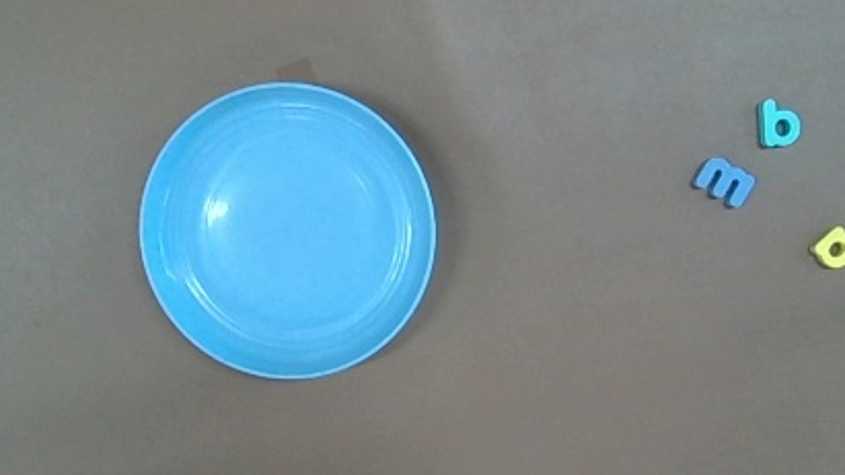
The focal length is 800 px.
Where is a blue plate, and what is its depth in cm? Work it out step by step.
Location: (286, 227)
Edge pixels: (140, 230), (434, 230)
Apparent size = 434 − 140 = 294 px
Real size ≈ 19.6 cm
Distance from the camera = focal length × real size / apparent size = 800 × 19.6 / 294 = 53.3 cm
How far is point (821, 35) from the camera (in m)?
0.54
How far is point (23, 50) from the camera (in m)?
0.54
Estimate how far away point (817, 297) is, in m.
0.56
